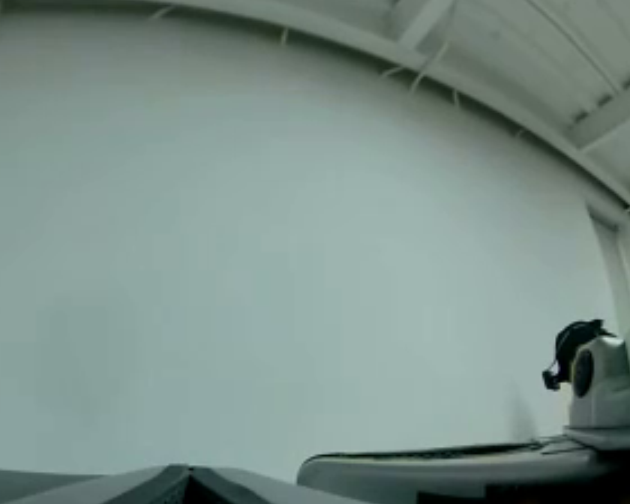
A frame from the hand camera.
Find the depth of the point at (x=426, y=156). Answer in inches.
About 52.4 inches

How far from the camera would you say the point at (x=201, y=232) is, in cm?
About 80.6 centimetres

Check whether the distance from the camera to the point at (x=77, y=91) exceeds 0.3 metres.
Yes

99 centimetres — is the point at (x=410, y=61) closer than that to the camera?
No

